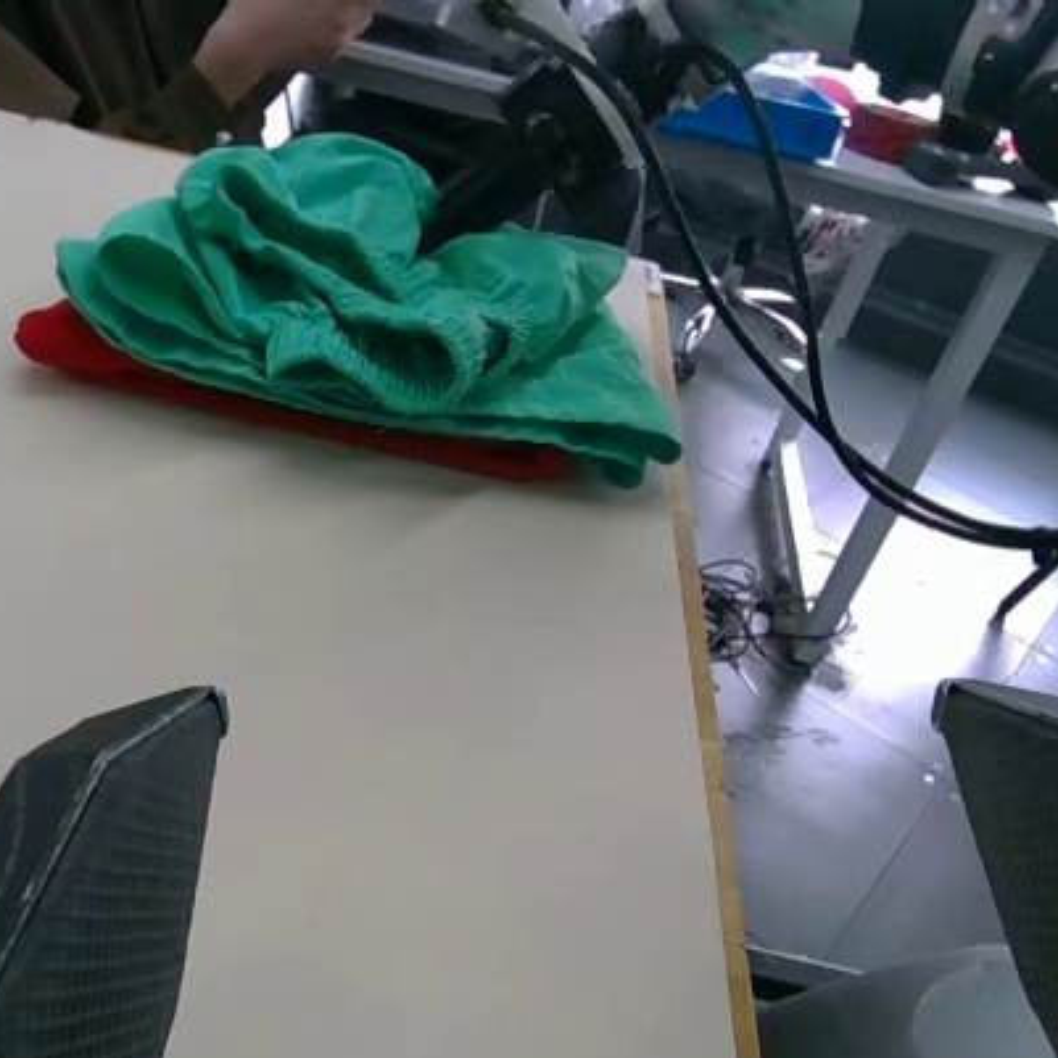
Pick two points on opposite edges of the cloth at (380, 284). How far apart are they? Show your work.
Real size ~ 20.9 cm
Opposite edges: (112, 221), (633, 345)
Size in the image = sqrt((633 - 112)**2 + (345 - 221)**2) = 536 px
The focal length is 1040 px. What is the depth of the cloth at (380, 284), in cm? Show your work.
Distance from the camera = focal length * real size / size in the image = 1040 * 20.9 / 536 = 40.6 cm
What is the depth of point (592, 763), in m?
0.294
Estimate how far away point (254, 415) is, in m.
0.393
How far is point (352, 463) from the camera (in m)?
0.387
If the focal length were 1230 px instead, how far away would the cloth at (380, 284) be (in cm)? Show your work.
Distance from the camera = focal length * real size / size in the image = 1230 * 20.9 / 536 = 48.0 cm
